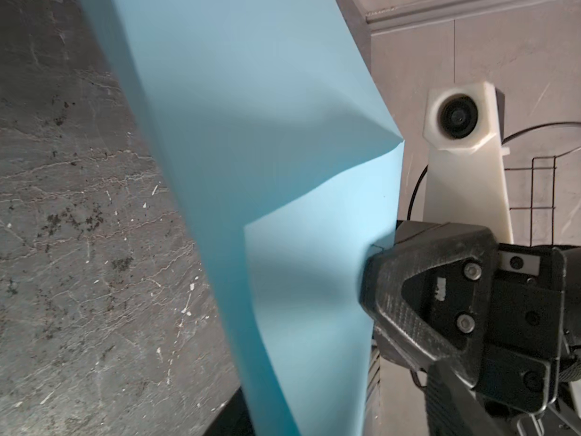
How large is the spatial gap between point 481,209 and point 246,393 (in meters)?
0.145

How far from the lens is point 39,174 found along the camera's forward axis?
0.201m

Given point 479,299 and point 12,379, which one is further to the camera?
point 12,379

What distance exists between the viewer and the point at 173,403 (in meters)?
0.278

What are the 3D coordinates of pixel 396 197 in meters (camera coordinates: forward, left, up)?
(0.108, -0.038, 0.007)

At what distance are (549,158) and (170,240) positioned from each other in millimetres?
660

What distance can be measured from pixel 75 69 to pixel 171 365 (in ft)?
0.665

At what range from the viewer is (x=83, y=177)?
0.219 meters

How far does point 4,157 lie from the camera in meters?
0.189

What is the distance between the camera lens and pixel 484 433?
6.3 centimetres

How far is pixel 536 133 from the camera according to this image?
0.537m

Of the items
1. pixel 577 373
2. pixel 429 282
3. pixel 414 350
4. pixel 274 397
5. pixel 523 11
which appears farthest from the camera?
pixel 523 11

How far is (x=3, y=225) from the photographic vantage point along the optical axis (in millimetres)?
190

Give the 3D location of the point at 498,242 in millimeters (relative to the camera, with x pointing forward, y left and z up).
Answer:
(153, -112, -12)

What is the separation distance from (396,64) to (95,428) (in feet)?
2.456

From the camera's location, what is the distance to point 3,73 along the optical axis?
0.614ft

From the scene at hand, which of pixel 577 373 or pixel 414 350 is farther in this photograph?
pixel 577 373

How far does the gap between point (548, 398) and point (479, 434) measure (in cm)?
9.1

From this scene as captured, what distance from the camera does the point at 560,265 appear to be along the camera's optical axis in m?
0.124

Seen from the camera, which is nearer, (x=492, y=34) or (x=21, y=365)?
(x=21, y=365)

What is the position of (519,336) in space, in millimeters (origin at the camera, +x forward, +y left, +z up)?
(129, -104, -51)

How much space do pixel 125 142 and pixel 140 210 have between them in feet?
0.148

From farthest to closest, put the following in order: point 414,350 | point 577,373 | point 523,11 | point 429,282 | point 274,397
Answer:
point 523,11 > point 577,373 > point 429,282 > point 414,350 > point 274,397
